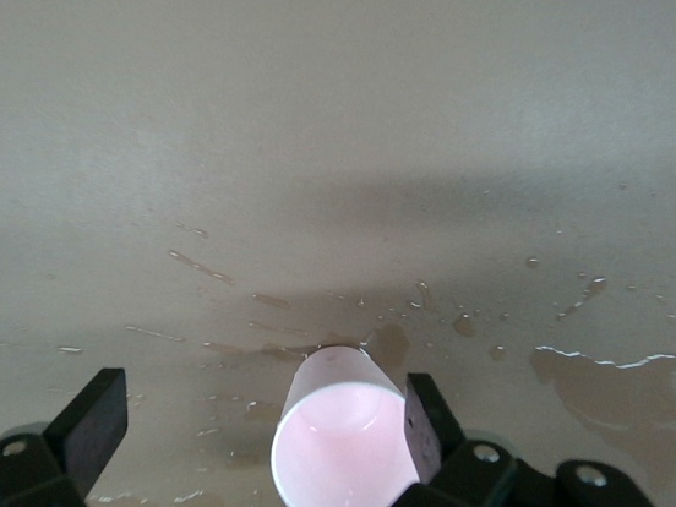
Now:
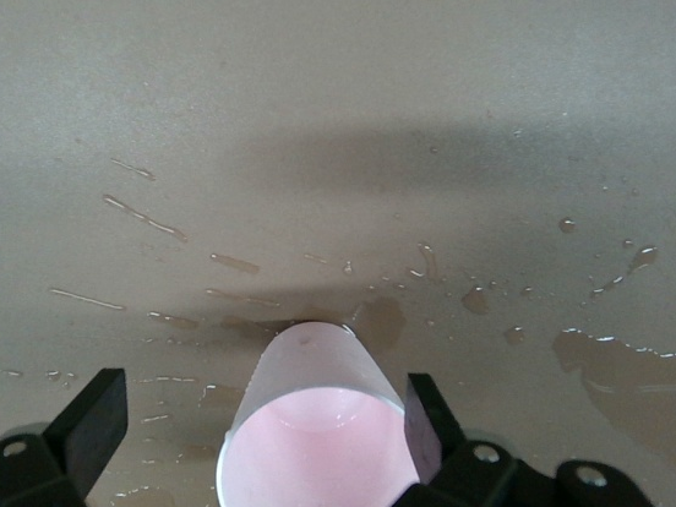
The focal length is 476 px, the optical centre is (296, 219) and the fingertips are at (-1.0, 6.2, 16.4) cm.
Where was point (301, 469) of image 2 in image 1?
[331, 463]
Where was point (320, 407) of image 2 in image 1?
[343, 414]
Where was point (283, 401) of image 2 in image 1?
[312, 408]
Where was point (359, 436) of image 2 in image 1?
[376, 438]
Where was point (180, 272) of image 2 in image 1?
[228, 309]
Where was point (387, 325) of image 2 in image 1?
[394, 347]
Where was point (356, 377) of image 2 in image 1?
[373, 385]
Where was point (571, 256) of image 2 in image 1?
[537, 287]
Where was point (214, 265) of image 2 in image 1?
[255, 302]
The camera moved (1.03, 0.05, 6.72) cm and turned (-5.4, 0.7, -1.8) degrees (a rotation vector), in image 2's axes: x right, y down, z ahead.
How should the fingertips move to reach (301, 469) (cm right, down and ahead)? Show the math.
Match in image 1: (331, 463)
Lens distortion: small
With the camera's turn undone = (331, 463) rotated by (5.4, -0.7, 1.8) degrees = (317, 409)
Disparity in y = 409 − 469 = -60 px
Pixels from centre = 409 − 219 = 190 px
Depth = (focal length × move down − pixels from centre × move ahead) ÷ disparity = (476 × 0.05 − 190 × 6.72) ÷ (-60) = (23.8 − 1276.8) ÷ (-60) = -1253 ÷ (-60) = 20.9 cm
Right of the camera = (x − centre x) × depth ÷ focal length = (301 − 296) × 20.9 ÷ 476 = 0.2 cm
Down from the camera = (y − centre y) × depth ÷ focal length = (469 − 219) × 20.9 ÷ 476 = 11.0 cm
Offset = (right, down, depth) − fingertips = (0.2, 11.0, 20.9) − (-1.0, 6.2, 16.4) = (1.2, 4.8, 4.5) cm
Is that point where the fingertips would close? no
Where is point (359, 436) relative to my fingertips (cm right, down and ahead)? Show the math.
Match in image 1: (376, 438)
Lens distortion: small
With the camera's turn undone = (376, 438) rotated by (5.4, -0.7, 1.8) degrees = (361, 388)
Disparity in y = 388 − 436 = -48 px
Pixels from centre = 388 − 219 = 169 px
Depth = (focal length × move down − pixels from centre × move ahead) ÷ disparity = (476 × 0.05 − 169 × 6.72) ÷ (-48) = (23.8 − 1135.68) ÷ (-48) = -1111.88 ÷ (-48) = 23.2 cm
Right of the camera = (x − centre x) × depth ÷ focal length = (359 − 296) × 23.2 ÷ 476 = 3.1 cm
Down from the camera = (y − centre y) × depth ÷ focal length = (436 − 219) × 23.2 ÷ 476 = 10.6 cm
Offset = (right, down, depth) − fingertips = (3.1, 10.6, 23.2) − (-1.0, 6.2, 16.4) = (4.1, 4.4, 6.8) cm
Is that point where the fingertips would close? no
